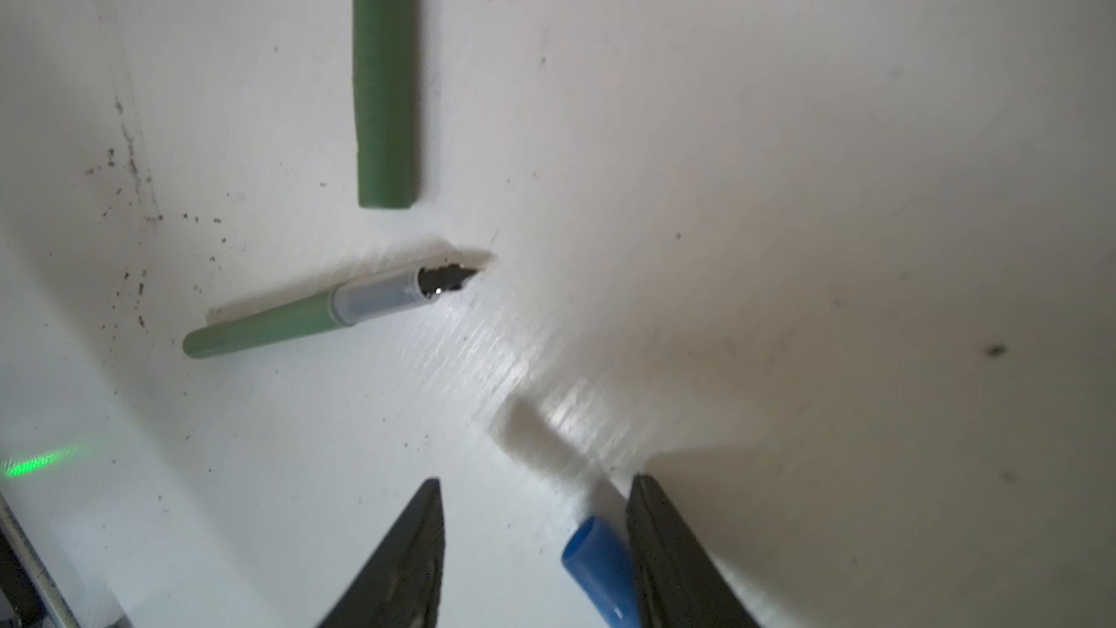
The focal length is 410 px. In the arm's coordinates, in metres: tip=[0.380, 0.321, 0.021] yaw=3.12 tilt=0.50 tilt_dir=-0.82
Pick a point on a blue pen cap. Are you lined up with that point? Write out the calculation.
Blue pen cap: pixel (595, 558)
Spot straight below the gripper: (550, 471)
Error right in the picture ≈ 0.013 m
Error up in the picture ≈ -0.014 m
Picture right, in the arm's axes = (cos(yaw), sin(yaw)) = (cos(3.12), sin(3.12)) = (-1.000, 0.022)
Picture up, in the arm's axes = (-sin(yaw), cos(yaw)) = (-0.022, -1.000)
Move = error right * picture right + error up * picture up = 0.013 * (-1.000, 0.022) + (-0.014) * (-0.022, -1.000) = (-0.013, 0.014) m
Target = tip + move = (0.380, 0.321) + (-0.013, 0.014) = (0.367, 0.335) m
Length of the move = sqrt((-0.013)^2 + 0.014^2) = 0.019 m
Lined up (within 0.02 m)? 0.019 < 0.02, so yes
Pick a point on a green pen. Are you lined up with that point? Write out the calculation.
Green pen: pixel (397, 290)
Spot straight below the gripper: (550, 471)
Error right in the picture ≈ -0.037 m
Error up in the picture ≈ 0.043 m
Picture right, in the arm's axes = (cos(yaw), sin(yaw)) = (cos(3.12), sin(3.12)) = (-1.000, 0.022)
Picture up, in the arm's axes = (-sin(yaw), cos(yaw)) = (-0.022, -1.000)
Move = error right * picture right + error up * picture up = -0.037 * (-1.000, 0.022) + 0.043 * (-0.022, -1.000) = (0.036, -0.044) m
Target = tip + move = (0.380, 0.321) + (0.036, -0.044) = (0.416, 0.277) m
Length of the move = sqrt(0.036^2 + (-0.044)^2) = 0.057 m
Lined up (within 0.02 m)? 0.057 >= 0.02, so no
